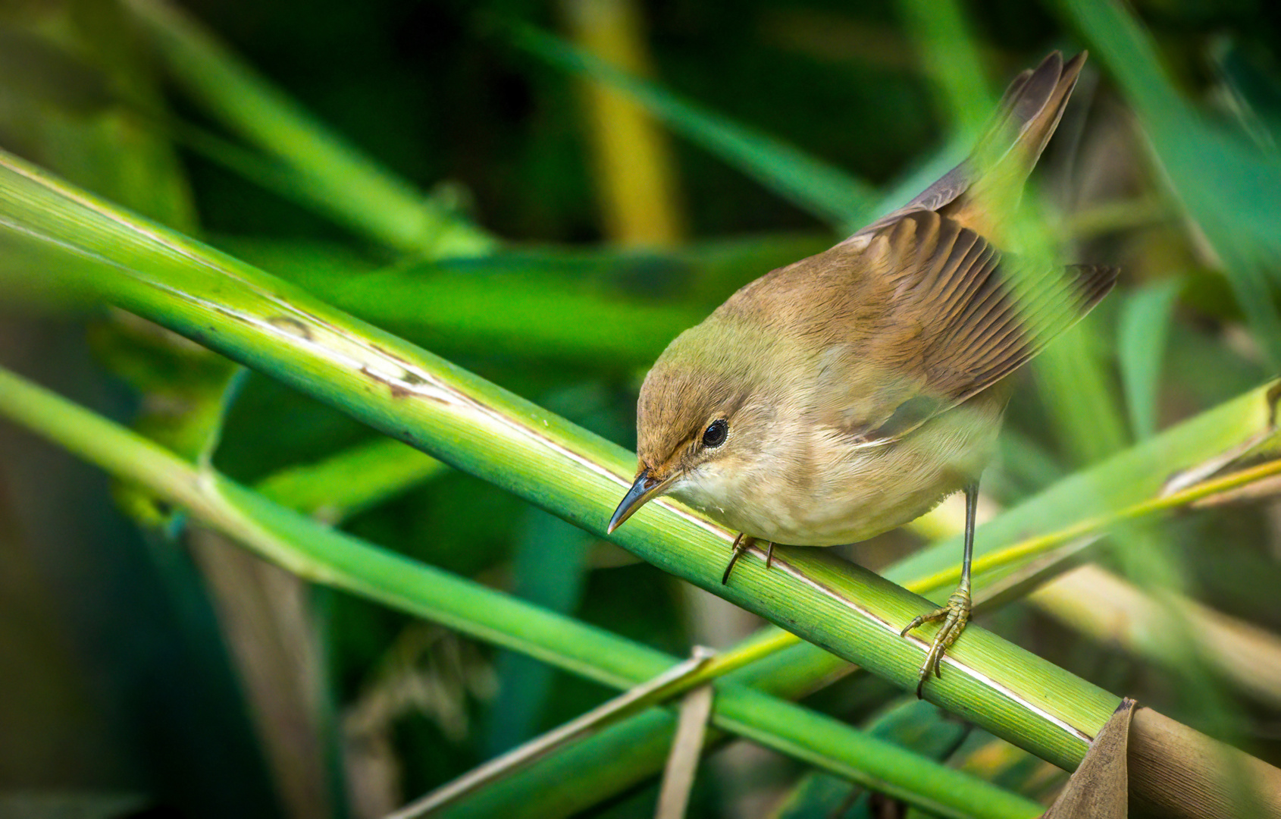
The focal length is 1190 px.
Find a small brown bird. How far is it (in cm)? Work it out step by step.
Pixel: (870, 364)
Edges: (609, 528), (1080, 67)
Span in the image = √((1080 − 609)² + (528 − 67)²) = 659 px
Real span ≈ 10.5 cm
Distance from the camera = focal length × real span ÷ span in the image = 1190 × 10.5 ÷ 659 = 19.0 cm
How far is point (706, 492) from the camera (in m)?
0.181
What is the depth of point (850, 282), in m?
0.197
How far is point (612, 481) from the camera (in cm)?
16.0
